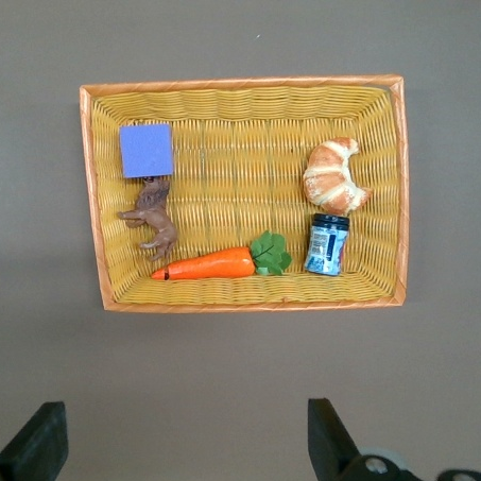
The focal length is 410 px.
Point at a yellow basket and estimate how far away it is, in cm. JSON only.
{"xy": [244, 303], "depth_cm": 51.7}
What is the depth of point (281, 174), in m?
0.554
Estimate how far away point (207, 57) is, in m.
0.543
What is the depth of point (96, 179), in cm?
50.2
